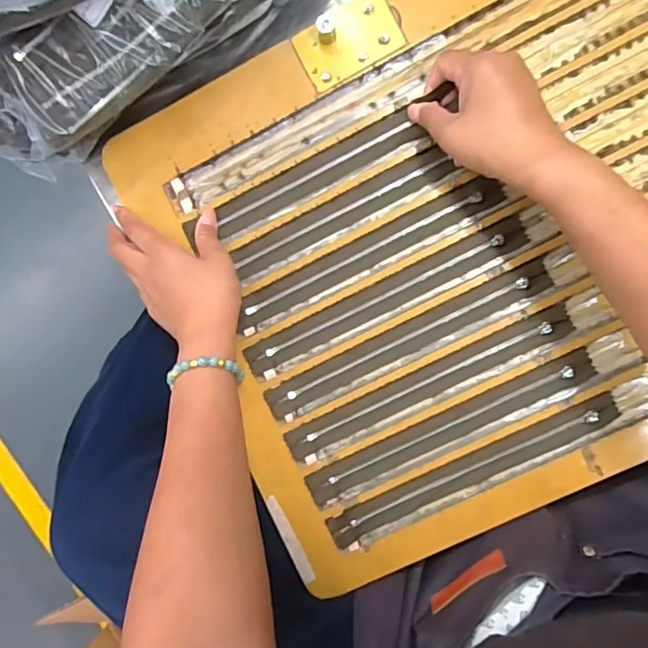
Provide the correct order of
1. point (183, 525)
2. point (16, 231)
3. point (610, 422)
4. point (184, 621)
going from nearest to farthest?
point (184, 621) < point (183, 525) < point (610, 422) < point (16, 231)

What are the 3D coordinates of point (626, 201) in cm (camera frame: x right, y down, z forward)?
(18.9, -7.7, 31.7)

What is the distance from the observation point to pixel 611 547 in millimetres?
396

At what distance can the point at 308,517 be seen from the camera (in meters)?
0.44

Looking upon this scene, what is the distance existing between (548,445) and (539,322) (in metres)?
0.10

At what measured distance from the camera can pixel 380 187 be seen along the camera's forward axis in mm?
437

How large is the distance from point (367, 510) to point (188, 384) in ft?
0.64

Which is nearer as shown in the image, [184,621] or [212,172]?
[184,621]

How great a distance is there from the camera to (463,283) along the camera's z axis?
42.9 centimetres

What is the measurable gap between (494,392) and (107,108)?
0.40m

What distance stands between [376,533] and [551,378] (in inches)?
7.79

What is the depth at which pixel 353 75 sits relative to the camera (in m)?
0.44

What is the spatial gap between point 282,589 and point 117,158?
0.41 metres

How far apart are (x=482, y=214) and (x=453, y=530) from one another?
0.27 m

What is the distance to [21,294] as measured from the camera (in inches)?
52.64

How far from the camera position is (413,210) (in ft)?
1.42

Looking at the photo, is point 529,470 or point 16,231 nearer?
point 529,470

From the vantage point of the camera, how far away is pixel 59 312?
1.38m

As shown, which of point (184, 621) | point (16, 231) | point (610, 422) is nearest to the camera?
point (184, 621)

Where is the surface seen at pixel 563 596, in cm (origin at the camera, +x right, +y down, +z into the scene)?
(16.3, 18.6, 34.5)

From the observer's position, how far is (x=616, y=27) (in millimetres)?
414

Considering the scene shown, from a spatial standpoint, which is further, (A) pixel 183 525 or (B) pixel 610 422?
(B) pixel 610 422

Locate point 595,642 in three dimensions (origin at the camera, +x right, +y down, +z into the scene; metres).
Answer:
(0.143, 0.168, 0.266)
